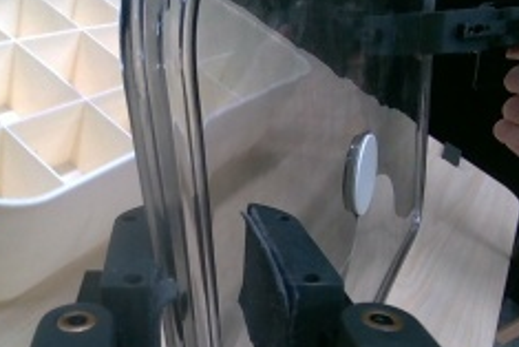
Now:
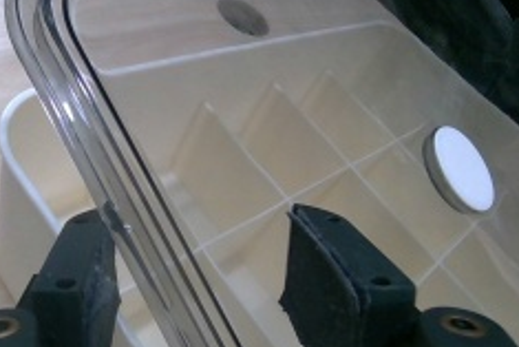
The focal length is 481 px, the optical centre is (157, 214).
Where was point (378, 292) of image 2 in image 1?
on the gripper
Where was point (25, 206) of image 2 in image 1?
out of view
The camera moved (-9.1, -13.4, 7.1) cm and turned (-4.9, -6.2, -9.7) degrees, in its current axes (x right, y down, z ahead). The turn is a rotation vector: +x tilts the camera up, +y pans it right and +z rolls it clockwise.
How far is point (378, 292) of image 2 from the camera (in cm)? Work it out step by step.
Match in image 1: it moves with the camera, so can't triangulate
Estimated depth ≈ 7.1 cm
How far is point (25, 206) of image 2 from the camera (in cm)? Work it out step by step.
Match in image 1: out of view, so can't triangulate
Estimated depth ≈ 13.6 cm
